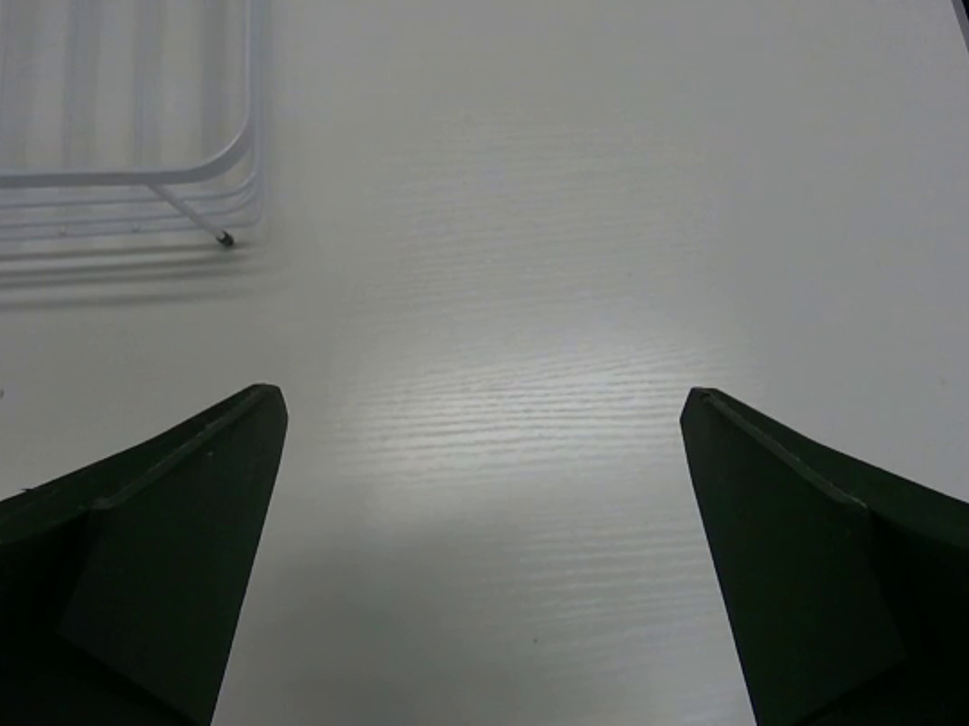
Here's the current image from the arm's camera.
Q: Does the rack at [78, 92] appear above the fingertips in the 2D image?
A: yes
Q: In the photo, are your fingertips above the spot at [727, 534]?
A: yes
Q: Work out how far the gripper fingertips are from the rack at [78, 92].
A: 297 mm
